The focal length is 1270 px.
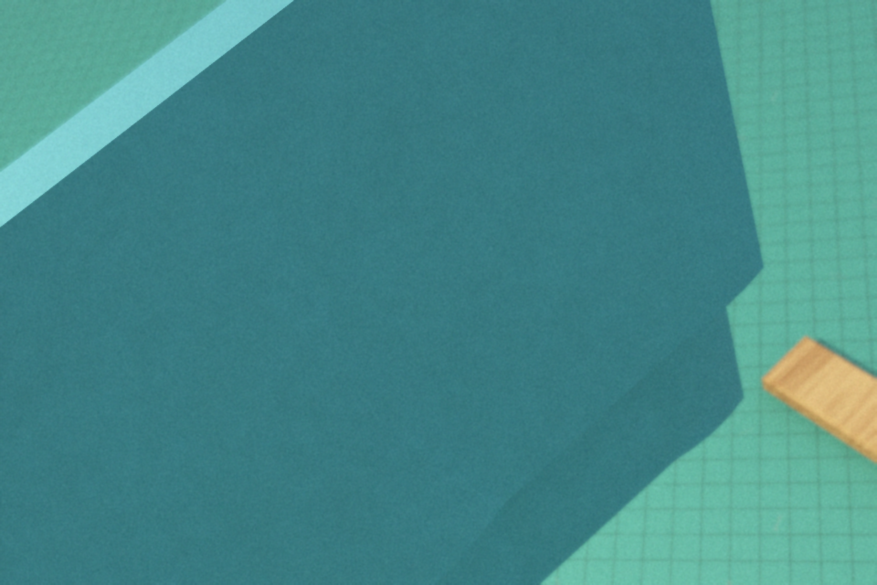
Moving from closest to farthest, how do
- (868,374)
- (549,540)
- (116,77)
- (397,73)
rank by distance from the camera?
(397,73)
(549,540)
(868,374)
(116,77)

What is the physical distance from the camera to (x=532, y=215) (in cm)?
26.5

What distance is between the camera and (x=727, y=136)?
29.5 centimetres

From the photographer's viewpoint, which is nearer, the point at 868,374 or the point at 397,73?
the point at 397,73

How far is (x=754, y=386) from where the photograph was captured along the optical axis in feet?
1.904

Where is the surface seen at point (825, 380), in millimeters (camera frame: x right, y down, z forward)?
(170, 39, 558)

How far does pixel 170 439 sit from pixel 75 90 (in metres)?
0.710

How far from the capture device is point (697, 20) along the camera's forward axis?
269 millimetres

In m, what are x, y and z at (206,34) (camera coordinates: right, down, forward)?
(-0.037, -0.041, 0.201)

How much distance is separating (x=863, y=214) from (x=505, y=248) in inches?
16.08

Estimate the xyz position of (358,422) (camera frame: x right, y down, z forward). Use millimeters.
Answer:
(-16, 27, 260)

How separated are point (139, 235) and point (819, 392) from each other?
413 mm

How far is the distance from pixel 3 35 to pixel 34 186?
2.752 ft

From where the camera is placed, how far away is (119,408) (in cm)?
22.1

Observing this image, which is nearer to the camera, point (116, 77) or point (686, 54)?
point (686, 54)

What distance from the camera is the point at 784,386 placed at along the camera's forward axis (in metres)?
0.562

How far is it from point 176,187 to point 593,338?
0.126 meters

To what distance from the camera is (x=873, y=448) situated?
53.2cm

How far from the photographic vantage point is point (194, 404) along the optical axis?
0.231 m

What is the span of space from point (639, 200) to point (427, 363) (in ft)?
0.205

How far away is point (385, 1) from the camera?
8.49 inches

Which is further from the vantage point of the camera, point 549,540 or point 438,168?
point 549,540

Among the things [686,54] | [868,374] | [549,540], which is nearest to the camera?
[686,54]
